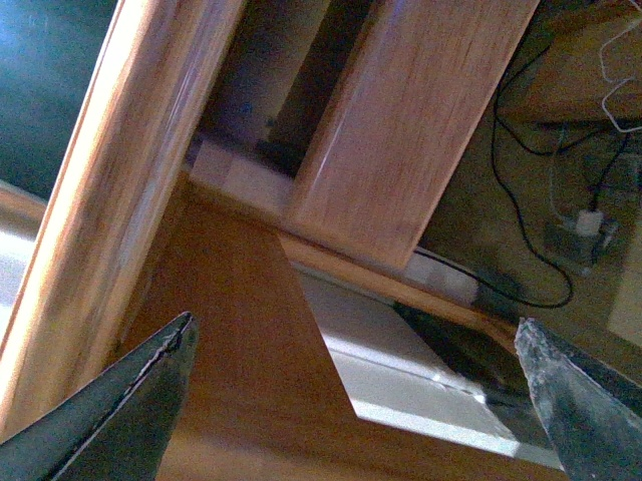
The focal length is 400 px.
Question: Which has the larger depth value, pixel (170, 53) or pixel (575, 293)?
A) pixel (575, 293)
B) pixel (170, 53)
Answer: A

Question: Which has the larger depth value, pixel (270, 354) or pixel (172, 181)?
A) pixel (172, 181)
B) pixel (270, 354)
Answer: B

Question: Which has the larger depth value, pixel (605, 225) or pixel (79, 360)?
A) pixel (79, 360)
B) pixel (605, 225)
Answer: B

Question: Guess how far pixel (43, 371) is from the lens.
A) 6.2 cm
B) 21.1 cm
C) 11.4 cm
Answer: C

Question: Let me check the distance from pixel (79, 360) to pixel (575, 293).
A) 34.2 cm
B) 85.2 cm
C) 54.0 cm
D) 21.7 cm
Answer: B

Question: What distance is there between pixel (170, 53) and pixel (270, 354)?
A) 12.4 cm
B) 8.1 cm
C) 18.9 cm
D) 29.0 cm
Answer: C

